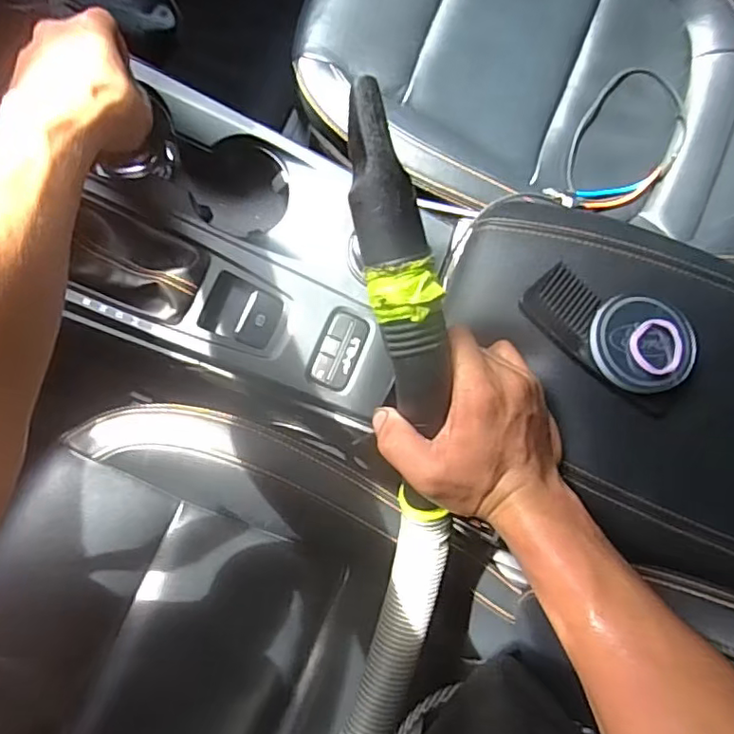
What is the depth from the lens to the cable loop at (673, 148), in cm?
67.2
